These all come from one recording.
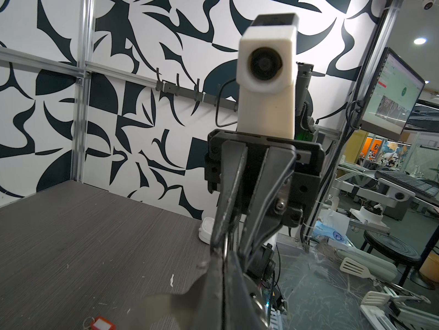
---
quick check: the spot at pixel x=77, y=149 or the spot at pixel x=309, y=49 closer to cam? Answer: the spot at pixel x=309, y=49
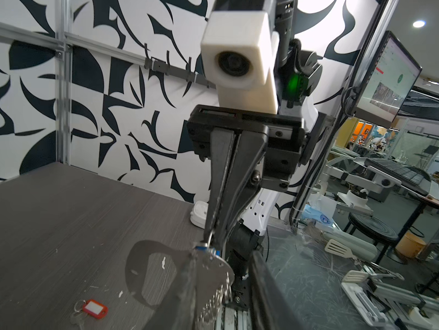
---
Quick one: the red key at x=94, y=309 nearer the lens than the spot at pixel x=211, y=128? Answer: nope
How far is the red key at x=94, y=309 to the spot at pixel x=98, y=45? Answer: 74.2 cm
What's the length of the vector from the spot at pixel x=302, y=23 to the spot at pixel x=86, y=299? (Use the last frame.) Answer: 90.1 cm
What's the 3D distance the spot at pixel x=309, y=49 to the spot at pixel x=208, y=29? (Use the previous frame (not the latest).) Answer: 36.5 cm
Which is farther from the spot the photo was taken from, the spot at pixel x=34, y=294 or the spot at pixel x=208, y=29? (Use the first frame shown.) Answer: the spot at pixel x=208, y=29
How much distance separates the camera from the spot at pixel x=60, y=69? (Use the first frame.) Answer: 63.4 cm
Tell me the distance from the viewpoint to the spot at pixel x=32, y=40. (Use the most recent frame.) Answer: 56.1 cm
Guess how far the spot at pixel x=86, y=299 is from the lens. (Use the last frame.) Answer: 38.1 cm
